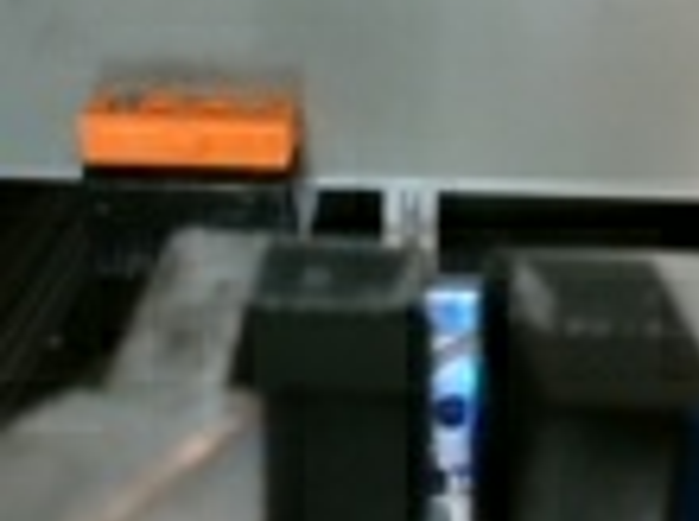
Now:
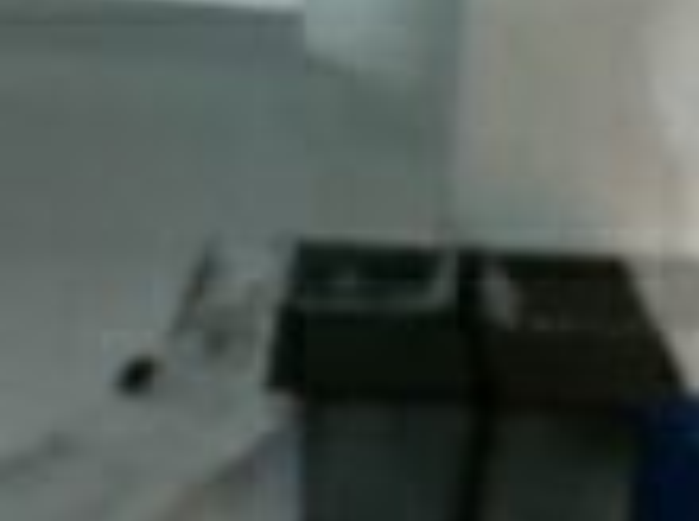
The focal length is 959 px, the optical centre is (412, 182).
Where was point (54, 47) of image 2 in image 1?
out of view
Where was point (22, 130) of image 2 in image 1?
out of view
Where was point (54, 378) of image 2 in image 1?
out of view
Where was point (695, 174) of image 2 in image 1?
out of view
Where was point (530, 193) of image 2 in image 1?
out of view
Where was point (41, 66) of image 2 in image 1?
out of view
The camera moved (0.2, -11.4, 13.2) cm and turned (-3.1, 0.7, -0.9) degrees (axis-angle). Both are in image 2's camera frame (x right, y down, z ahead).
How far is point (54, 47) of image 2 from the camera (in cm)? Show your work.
In image 1: out of view, so can't triangulate
Depth ≈ 8.6 cm
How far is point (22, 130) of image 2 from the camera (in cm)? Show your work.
In image 1: out of view, so can't triangulate
Depth ≈ 9.0 cm
